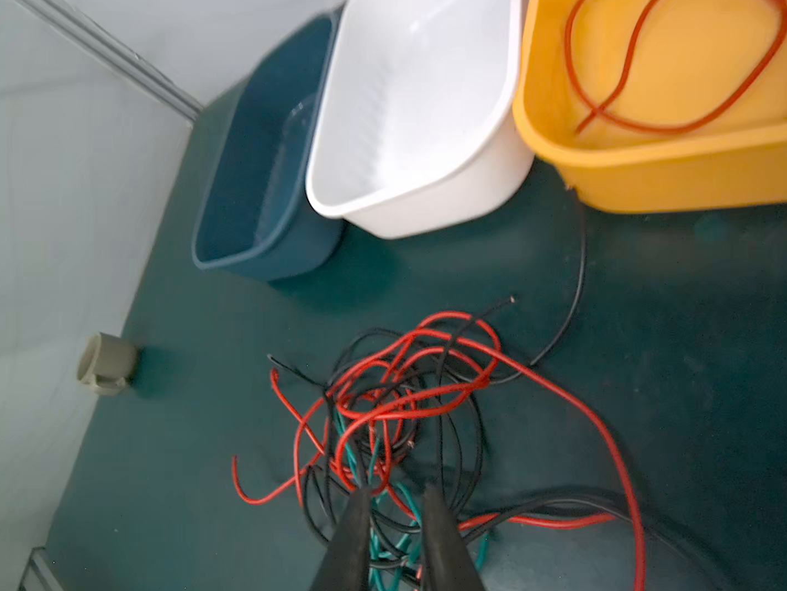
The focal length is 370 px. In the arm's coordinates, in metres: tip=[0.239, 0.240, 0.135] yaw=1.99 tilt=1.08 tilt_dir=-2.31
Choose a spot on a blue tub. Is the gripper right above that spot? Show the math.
Blue tub: at (249, 225)
Where the gripper would land: (542, 503)
Error right in the picture ≈ -0.265 m
Error up in the picture ≈ 0.259 m
Picture right, in the arm's axes = (cos(yaw), sin(yaw)) = (cos(1.99), sin(1.99)) = (-0.407, 0.913)
Picture up, in the arm's axes = (-sin(yaw), cos(yaw)) = (-0.913, -0.407)
Move = error right * picture right + error up * picture up = -0.265 * (-0.407, 0.913) + 0.259 * (-0.913, -0.407) = (-0.129, -0.347) m
New position = tip + move = (0.239, 0.240) + (-0.129, -0.347) = (0.110, -0.107) m
Distance to move = sqrt((-0.129)^2 + (-0.347)^2) = 0.370 m
Lined up (within 0.02 m)? 0.370 >= 0.02, so no
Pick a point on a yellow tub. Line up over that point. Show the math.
Yellow tub: at (772, 153)
Where the gripper would land: (542, 503)
Error right in the picture ≈ 0.115 m
Error up in the picture ≈ 0.102 m
Picture right, in the arm's axes = (cos(yaw), sin(yaw)) = (cos(1.99), sin(1.99)) = (-0.407, 0.913)
Picture up, in the arm's axes = (-sin(yaw), cos(yaw)) = (-0.913, -0.407)
Move = error right * picture right + error up * picture up = 0.115 * (-0.407, 0.913) + 0.102 * (-0.913, -0.407) = (-0.140, 0.063) m
New position = tip + move = (0.239, 0.240) + (-0.140, 0.063) = (0.099, 0.303) m
Distance to move = sqrt((-0.140)^2 + 0.063^2) = 0.154 m
Lined up before moving (within 0.02 m)? 0.154 >= 0.02, so no
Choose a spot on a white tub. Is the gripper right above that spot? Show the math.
White tub: at (422, 158)
Where the gripper would land: (542, 503)
Error right in the picture ≈ -0.047 m
Error up in the picture ≈ 0.232 m
Picture right, in the arm's axes = (cos(yaw), sin(yaw)) = (cos(1.99), sin(1.99)) = (-0.407, 0.913)
Picture up, in the arm's axes = (-sin(yaw), cos(yaw)) = (-0.913, -0.407)
Move = error right * picture right + error up * picture up = -0.047 * (-0.407, 0.913) + 0.232 * (-0.913, -0.407) = (-0.193, -0.137) m
New position = tip + move = (0.239, 0.240) + (-0.193, -0.137) = (0.046, 0.103) m
Distance to move = sqrt((-0.193)^2 + (-0.137)^2) = 0.237 m
Lined up (within 0.02 m)? 0.237 >= 0.02, so no
